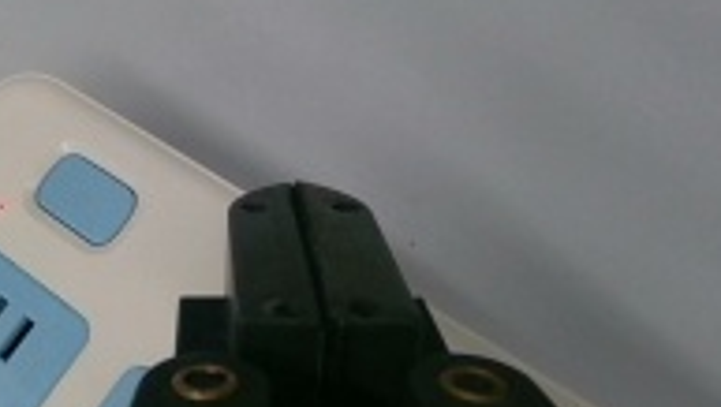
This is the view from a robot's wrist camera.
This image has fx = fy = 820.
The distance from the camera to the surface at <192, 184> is 5.1 inches.
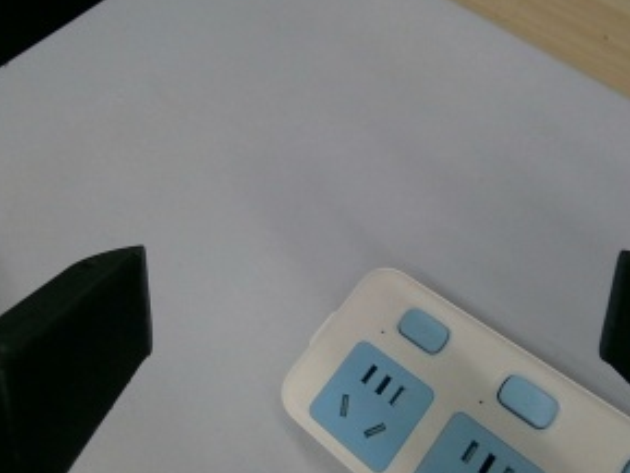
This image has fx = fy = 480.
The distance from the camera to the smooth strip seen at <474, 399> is 6.5 inches.
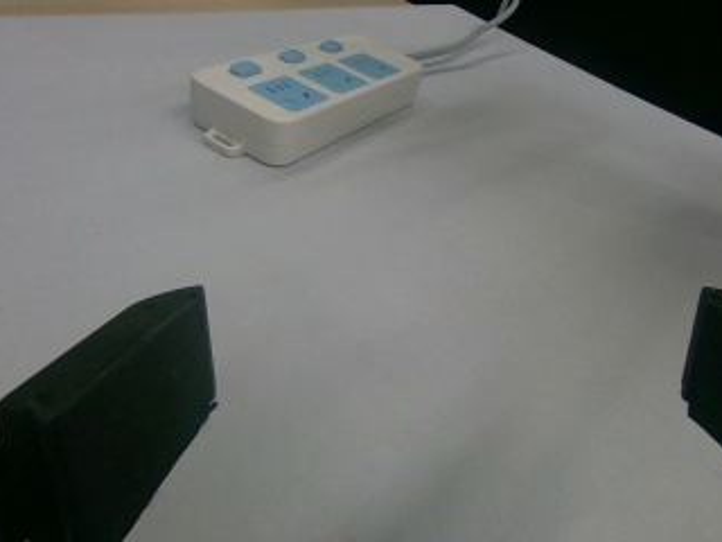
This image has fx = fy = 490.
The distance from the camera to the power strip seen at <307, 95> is 11.2 inches.
